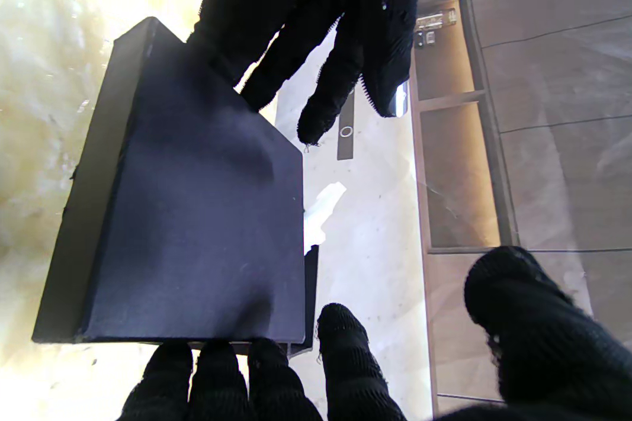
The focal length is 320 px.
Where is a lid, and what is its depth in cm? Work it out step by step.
Position in the image: (206, 224)
Opposite edges: (173, 339), (176, 36)
Apparent span = sqrt((176 - 173)^2 + (339 - 36)^2) = 303 px
True span ≈ 12.2 cm
Depth = focal length * true span / apparent span = 320 * 12.2 / 303 = 12.9 cm
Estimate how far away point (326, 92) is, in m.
0.189
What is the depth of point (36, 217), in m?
0.204
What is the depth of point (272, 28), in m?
0.176
